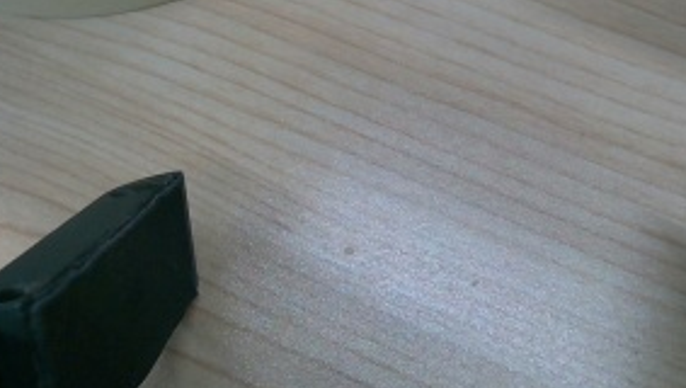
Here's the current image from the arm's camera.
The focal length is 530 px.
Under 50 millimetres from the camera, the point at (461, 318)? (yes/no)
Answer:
no
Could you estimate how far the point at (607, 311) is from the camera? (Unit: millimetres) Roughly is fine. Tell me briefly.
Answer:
The camera sees the point at (607, 311) at a depth of 93 millimetres.
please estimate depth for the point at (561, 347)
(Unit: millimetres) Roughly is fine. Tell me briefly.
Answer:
The depth of the point at (561, 347) is 92 millimetres.
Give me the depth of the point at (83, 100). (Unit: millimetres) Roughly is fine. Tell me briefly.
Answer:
The point at (83, 100) sits 122 millimetres from the camera.
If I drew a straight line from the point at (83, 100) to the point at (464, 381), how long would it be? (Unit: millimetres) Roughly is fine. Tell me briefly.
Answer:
Between the point at (83, 100) and the point at (464, 381), the distance is 99 millimetres.
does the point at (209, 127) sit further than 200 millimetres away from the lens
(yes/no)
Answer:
no
